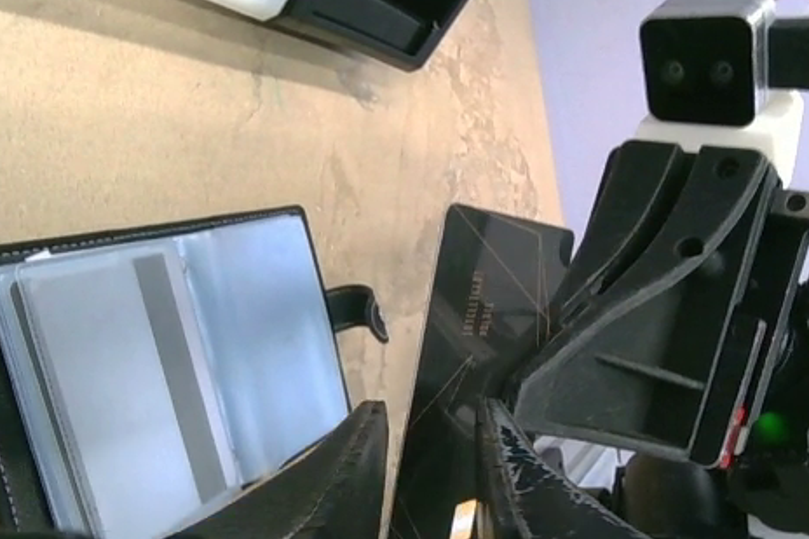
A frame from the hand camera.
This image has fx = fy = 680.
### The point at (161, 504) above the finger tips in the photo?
no

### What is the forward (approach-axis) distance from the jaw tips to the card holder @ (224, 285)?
9.2cm

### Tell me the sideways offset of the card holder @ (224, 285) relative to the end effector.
8.1cm left

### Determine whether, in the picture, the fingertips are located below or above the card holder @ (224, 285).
below

